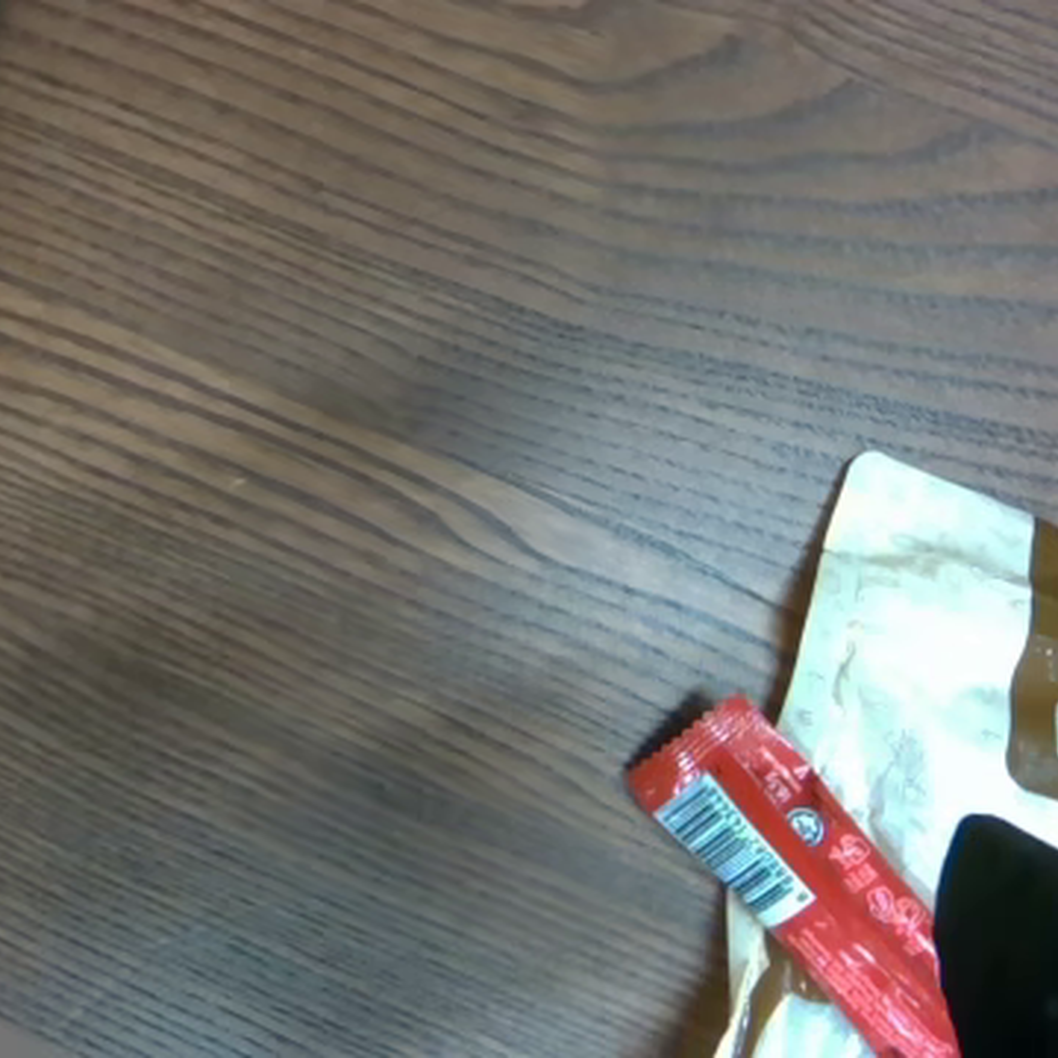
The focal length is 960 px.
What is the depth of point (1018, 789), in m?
0.193
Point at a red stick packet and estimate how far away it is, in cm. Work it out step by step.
Position in the image: (727, 789)
Edge pixels: (771, 933), (866, 842)
Apparent size = √((866 − 771)² + (933 − 842)²) = 132 px
Real size ≈ 2.8 cm
Distance from the camera = focal length × real size ÷ apparent size = 960 × 2.8 ÷ 132 = 20.4 cm
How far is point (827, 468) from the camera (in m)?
0.222
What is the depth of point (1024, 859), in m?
0.082
